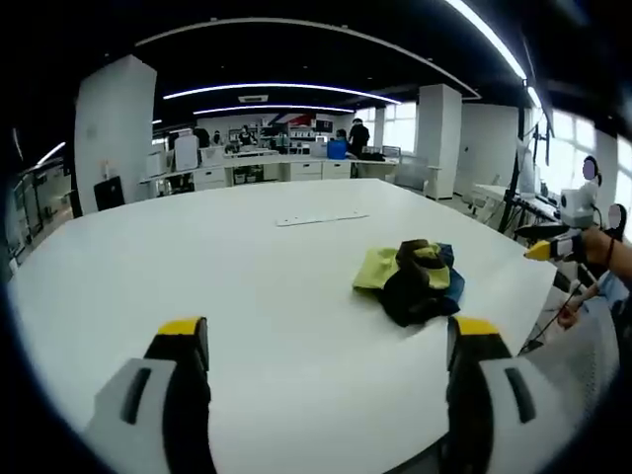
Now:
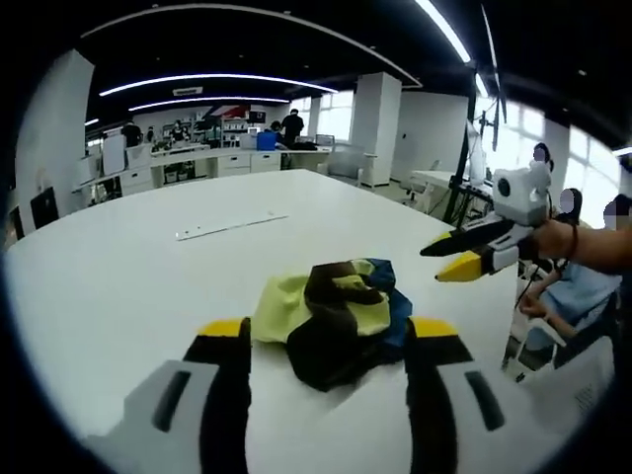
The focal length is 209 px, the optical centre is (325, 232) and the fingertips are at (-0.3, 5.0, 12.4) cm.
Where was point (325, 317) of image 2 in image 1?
[410, 269]
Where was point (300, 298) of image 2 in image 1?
[392, 261]
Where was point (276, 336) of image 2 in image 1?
[377, 283]
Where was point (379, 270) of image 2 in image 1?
[443, 250]
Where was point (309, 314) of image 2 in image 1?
[398, 268]
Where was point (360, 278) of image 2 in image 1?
[433, 250]
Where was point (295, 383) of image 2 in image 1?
[384, 319]
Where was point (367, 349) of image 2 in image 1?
[434, 297]
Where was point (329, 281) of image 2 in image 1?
[412, 252]
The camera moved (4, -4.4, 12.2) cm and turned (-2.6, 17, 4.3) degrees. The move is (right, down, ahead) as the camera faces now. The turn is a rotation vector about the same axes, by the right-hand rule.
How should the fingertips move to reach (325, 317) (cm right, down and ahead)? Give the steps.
In image 1: (410, 269)
Lens distortion: small
Corrected for the turn = (410, 269) rotated by (2.6, -17, -4.3) degrees = (345, 253)
Parallax in y = 253 - 317 = -64 px
Pixels from centre = 253 - 232 = 21 px
Depth = (focal length * move down - pixels from centre * move ahead) / parallax = (209 * (-4.4) - 21 * 12.2) / (-64) = (-919.6 - 256.2) / (-64) = -1175.8 / (-64) = 18.4 cm
Right of the camera: about 0.0 cm
Down from the camera: about 8.0 cm
From the fingertips = (right, down, depth) - fingertips = (0.0, 8.0, 18.4) - (-0.3, 5.0, 12.4) = (0.3, 3.0, 6.0) cm
Between the fingers? no
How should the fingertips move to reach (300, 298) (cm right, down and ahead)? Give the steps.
In image 1: (392, 261)
Lens distortion: small
Corrected for the turn = (392, 261) rotated by (2.6, -17, -4.3) degrees = (329, 248)
Parallax in y = 248 - 298 = -50 px
Pixels from centre = 248 - 232 = 16 px
Depth = (focal length * move down - pixels from centre * move ahead) / parallax = (209 * (-4.4) - 16 * 12.2) / (-50) = (-919.6 - 195.2) / (-50) = -1114.8 / (-50) = 22.3 cm
Right of the camera: about -2.8 cm
Down from the camera: about 7.5 cm
From the fingertips = (right, down, depth) - fingertips = (-2.8, 7.5, 22.3) - (-0.3, 5.0, 12.4) = (-2.5, 2.5, 9.9) cm
Between the fingers? no
